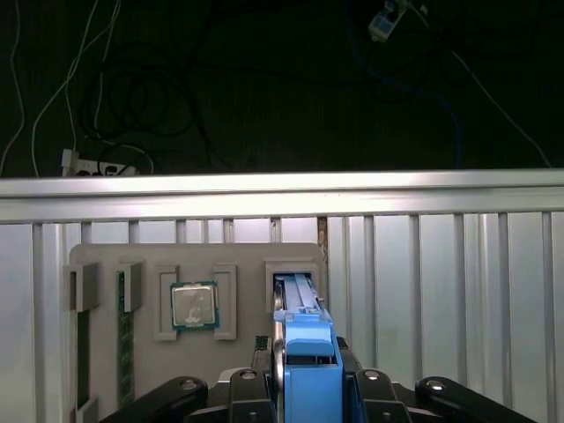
How wide is the square silver processor chip seen at [195, 308], so I know how far to open the claw?
Answer:
approximately 0.034 m
